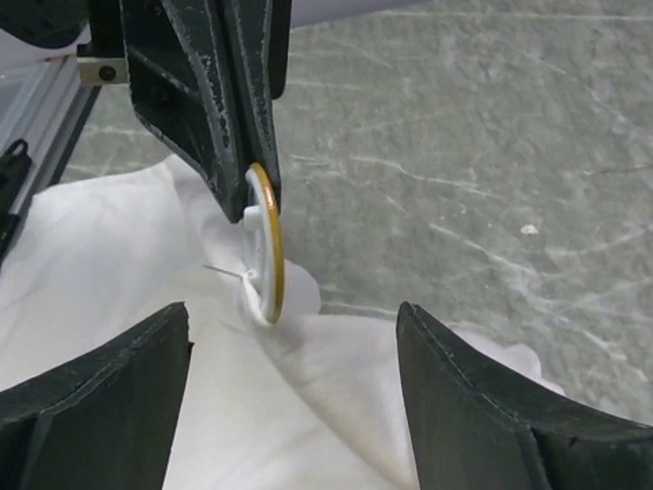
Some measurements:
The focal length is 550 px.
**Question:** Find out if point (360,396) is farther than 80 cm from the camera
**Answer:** no

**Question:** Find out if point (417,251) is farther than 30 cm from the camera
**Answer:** yes

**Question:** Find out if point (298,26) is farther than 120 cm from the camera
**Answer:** no

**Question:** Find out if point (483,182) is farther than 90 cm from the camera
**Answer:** no

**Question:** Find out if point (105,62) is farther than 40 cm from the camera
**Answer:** no

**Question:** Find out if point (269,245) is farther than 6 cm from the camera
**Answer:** yes

